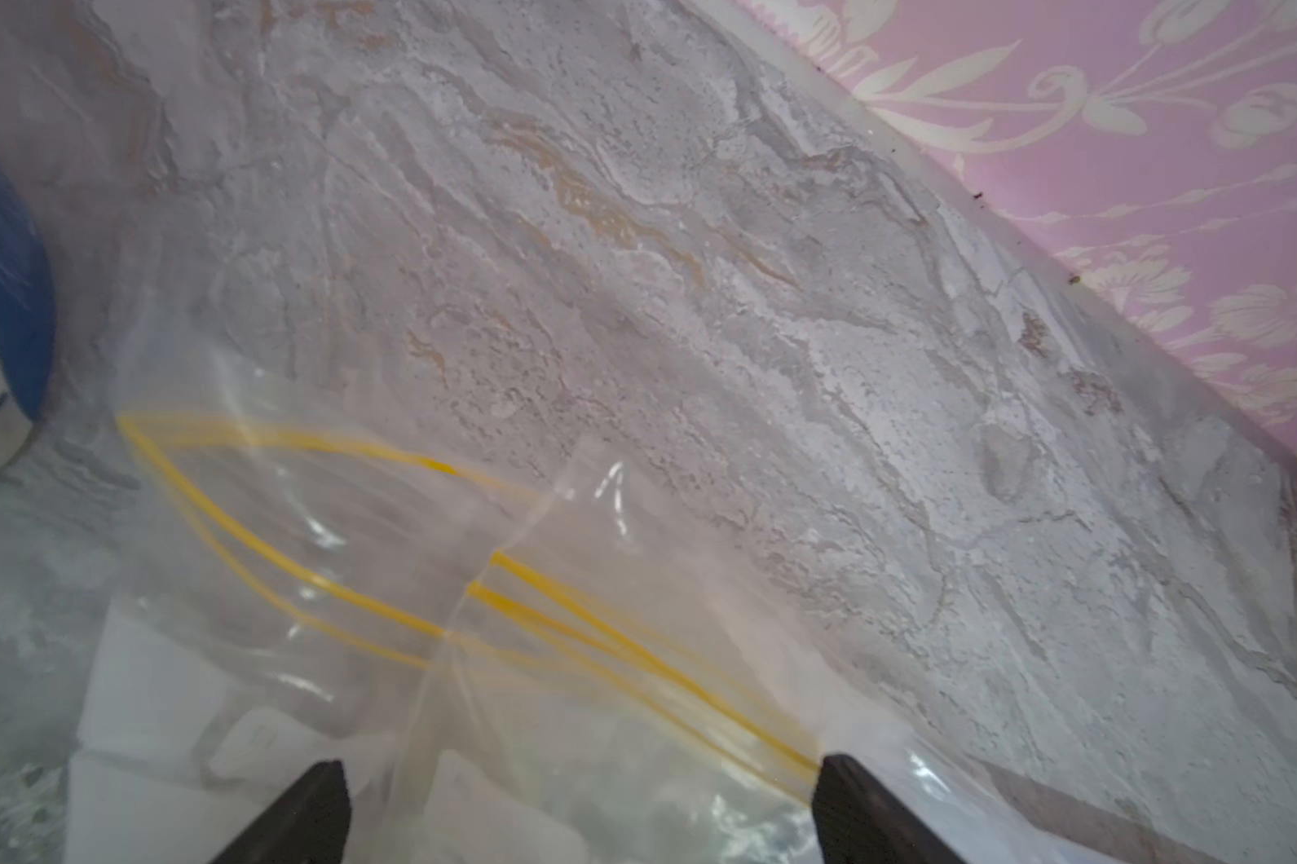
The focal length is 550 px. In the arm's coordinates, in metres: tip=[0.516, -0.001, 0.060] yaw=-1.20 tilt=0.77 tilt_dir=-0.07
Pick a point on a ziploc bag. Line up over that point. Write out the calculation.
Ziploc bag: pixel (599, 826)
Going straight down, the gripper lands at: (519, 731)
Offset right in the image ≈ 0.020 m
Offset up in the image ≈ -0.023 m
Image right, in the arm's axes = (cos(yaw), sin(yaw)) = (cos(-1.20), sin(-1.20)) = (0.362, -0.932)
Image up, in the arm's axes = (-sin(yaw), cos(yaw)) = (0.932, 0.362)
Move = offset right · image right + offset up · image up = 0.020 · (0.362, -0.932) + (-0.023) · (0.932, 0.362) = (-0.014, -0.027) m
Target = tip + move = (0.516, -0.001) + (-0.014, -0.027) = (0.502, -0.028) m
Length of the move = √((-0.014)² + (-0.027)²) = 0.030 m
Lined up before moving (within 0.02 m)? 0.030 ≥ 0.02, so no
